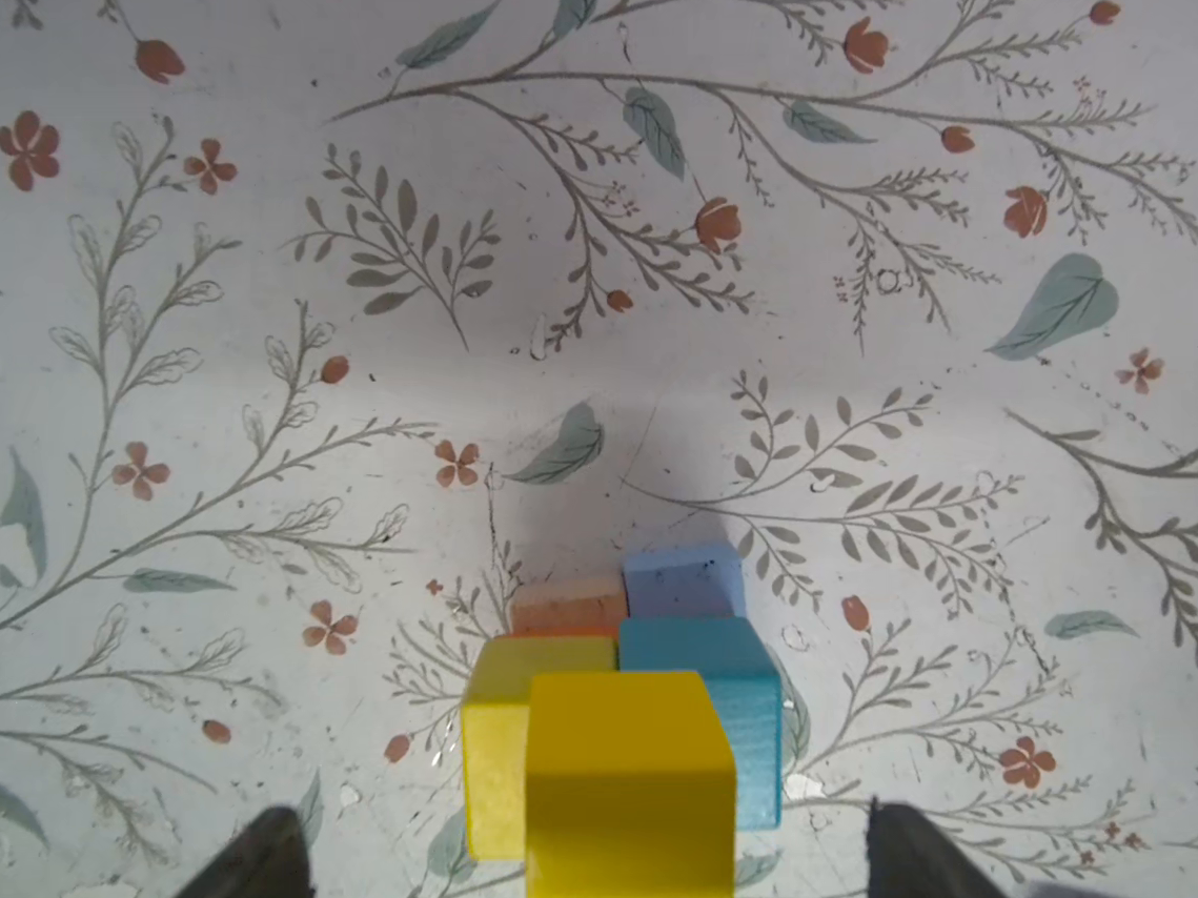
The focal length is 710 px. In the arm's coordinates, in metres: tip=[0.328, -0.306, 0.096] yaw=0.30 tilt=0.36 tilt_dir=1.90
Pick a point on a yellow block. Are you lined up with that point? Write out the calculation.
Yellow block: at (629, 753)
Where the gripper would land: (590, 832)
Gap right in the picture: about 0.006 m
Gap up in the picture: about 0.009 m
Picture right, in the arm's axes = (cos(yaw), sin(yaw)) = (cos(0.30), sin(0.30)) = (0.955, 0.296)
Picture up, in the arm's axes = (-sin(yaw), cos(yaw)) = (-0.296, 0.955)
Move = gap right * picture right + gap up * picture up = 0.006 * (0.955, 0.296) + 0.009 * (-0.296, 0.955) = (0.003, 0.010) m
New position = tip + move = (0.328, -0.306) + (0.003, 0.010) = (0.331, -0.296) m
Length of the move = sqrt(0.003^2 + 0.010^2) = 0.010 m
Lined up (within 0.02 m)? 0.010 < 0.02, so yes
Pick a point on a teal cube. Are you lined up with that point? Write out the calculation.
Teal cube: at (665, 644)
Where the gripper would land: (590, 832)
Gap right in the picture: about 0.015 m
Gap up in the picture: about 0.007 m
Picture right, in the arm's axes = (cos(yaw), sin(yaw)) = (cos(0.30), sin(0.30)) = (0.955, 0.296)
Picture up, in the arm's axes = (-sin(yaw), cos(yaw)) = (-0.296, 0.955)
Move = gap right * picture right + gap up * picture up = 0.015 * (0.955, 0.296) + 0.007 * (-0.296, 0.955) = (0.012, 0.011) m
New position = tip + move = (0.328, -0.306) + (0.012, 0.011) = (0.340, -0.295) m
Length of the move = sqrt(0.012^2 + 0.011^2) = 0.016 m
Lined up (within 0.02 m)? 0.016 < 0.02, so yes
